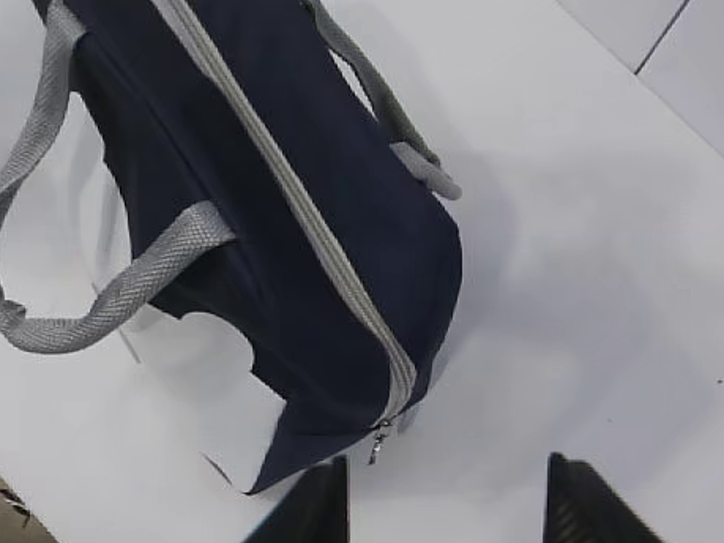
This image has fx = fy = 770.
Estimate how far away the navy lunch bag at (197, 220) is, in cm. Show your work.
Actual size ≈ 22.1 cm
Edge pixels: (4, 165), (457, 295)
Size in pixels = √((457 - 4)² + (295 - 165)²) = 471 px
Distance = focal length × actual size / size in pixels = 770 × 22.1 / 471 = 36.1 cm
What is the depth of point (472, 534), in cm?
50.2
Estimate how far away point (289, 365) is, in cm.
34.4
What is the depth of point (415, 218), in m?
0.340
